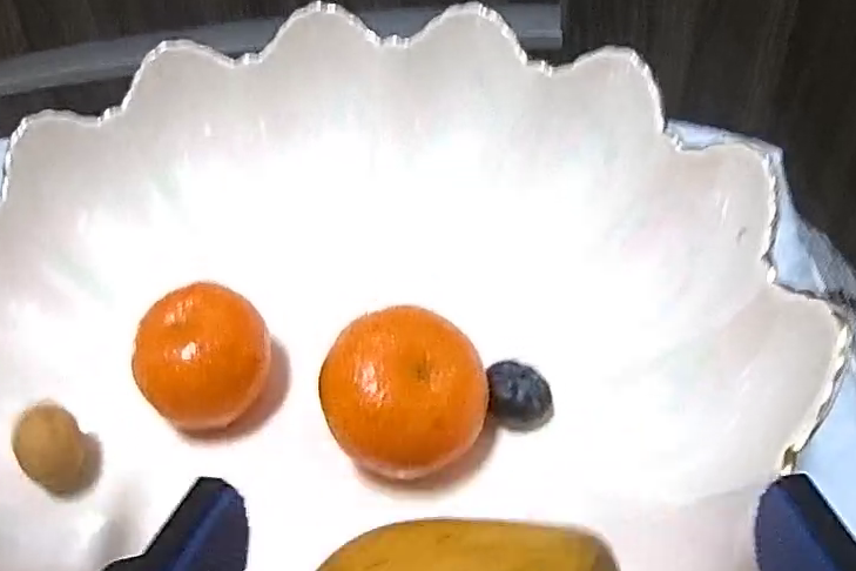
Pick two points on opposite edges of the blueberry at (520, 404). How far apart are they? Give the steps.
Physical span ≈ 2.1 cm
Opposite edges: (517, 361), (522, 431)
Span in pixels = √((522 - 517)² + (431 - 361)²) = 70 px
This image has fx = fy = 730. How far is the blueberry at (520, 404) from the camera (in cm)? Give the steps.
Distance = focal length · physical span / span in pixels = 730 · 2.1 / 70 = 21.9 cm
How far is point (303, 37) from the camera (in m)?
0.266
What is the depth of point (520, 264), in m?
0.253
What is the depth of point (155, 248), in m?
0.259
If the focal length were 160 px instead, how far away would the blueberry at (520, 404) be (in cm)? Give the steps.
Distance = focal length · physical span / span in pixels = 160 · 2.1 / 70 = 4.8 cm
